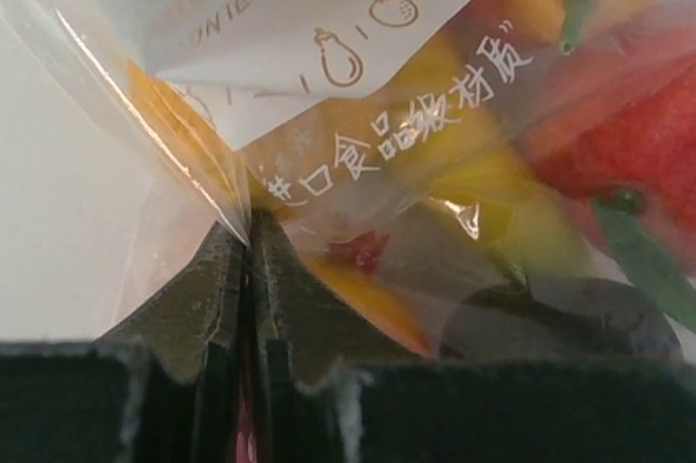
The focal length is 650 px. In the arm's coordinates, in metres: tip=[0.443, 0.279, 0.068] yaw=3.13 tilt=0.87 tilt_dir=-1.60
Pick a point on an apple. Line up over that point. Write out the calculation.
Apple: pixel (681, 135)
Where the gripper would land: (242, 201)
Offset right in the image ≈ 0.098 m
Offset up in the image ≈ 0.020 m
Image right, in the arm's axes = (cos(yaw), sin(yaw)) = (cos(3.13), sin(3.13)) = (-1.000, 0.012)
Image up, in the arm's axes = (-sin(yaw), cos(yaw)) = (-0.012, -1.000)
Move = offset right * image right + offset up * image up = 0.098 * (-1.000, 0.012) + 0.020 * (-0.012, -1.000) = (-0.098, -0.019) m
New position = tip + move = (0.443, 0.279) + (-0.098, -0.019) = (0.345, 0.260) m
Length of the move = sqrt((-0.098)^2 + (-0.019)^2) = 0.100 m
Lined up already (within 0.02 m)? 0.100 >= 0.02, so no
